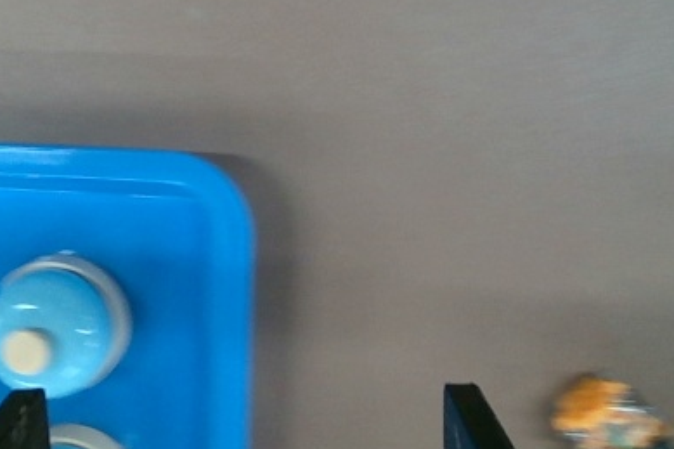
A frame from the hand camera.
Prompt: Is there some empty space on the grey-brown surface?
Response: Yes, much of the surface is bare.

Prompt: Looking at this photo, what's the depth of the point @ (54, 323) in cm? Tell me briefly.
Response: Roughly 29 centimeters.

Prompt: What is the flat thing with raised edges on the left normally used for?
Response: holding or carrying items

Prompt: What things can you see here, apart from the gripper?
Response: a blue tray, light blue rounded objects with pale rims, a small orange wrapped item, a grey-brown surface

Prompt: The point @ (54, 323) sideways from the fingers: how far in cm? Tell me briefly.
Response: Should be 9 centimeters left.

